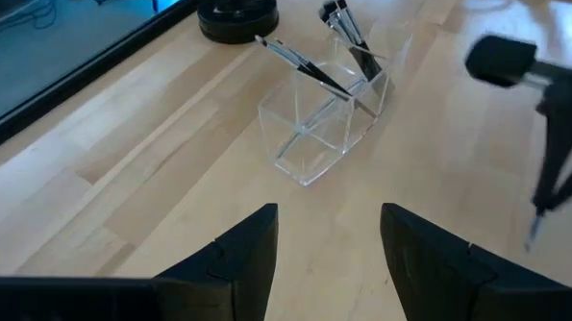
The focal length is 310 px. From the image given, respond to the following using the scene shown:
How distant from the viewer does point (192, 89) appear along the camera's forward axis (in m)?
0.416

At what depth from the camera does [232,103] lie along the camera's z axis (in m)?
0.395

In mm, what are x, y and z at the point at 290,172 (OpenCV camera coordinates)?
(5, 12, 323)

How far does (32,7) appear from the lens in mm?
2578

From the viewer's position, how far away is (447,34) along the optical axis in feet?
1.522

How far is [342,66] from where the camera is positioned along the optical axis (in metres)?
0.428

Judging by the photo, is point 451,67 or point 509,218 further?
point 451,67

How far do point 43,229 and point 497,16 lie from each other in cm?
67.1

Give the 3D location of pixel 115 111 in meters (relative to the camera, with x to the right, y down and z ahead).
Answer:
(-0.217, -0.063, 0.399)

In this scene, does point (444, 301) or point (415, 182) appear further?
point (415, 182)

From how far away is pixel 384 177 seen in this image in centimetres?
31.2

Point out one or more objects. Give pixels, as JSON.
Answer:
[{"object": "clear organiser", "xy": [325, 117]}]

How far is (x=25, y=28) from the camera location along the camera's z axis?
2397mm

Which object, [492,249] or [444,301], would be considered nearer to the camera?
[444,301]

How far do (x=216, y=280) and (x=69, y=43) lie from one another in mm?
2794

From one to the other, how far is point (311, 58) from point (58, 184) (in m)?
0.346

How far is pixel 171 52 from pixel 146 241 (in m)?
0.307

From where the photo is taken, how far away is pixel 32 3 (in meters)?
2.588
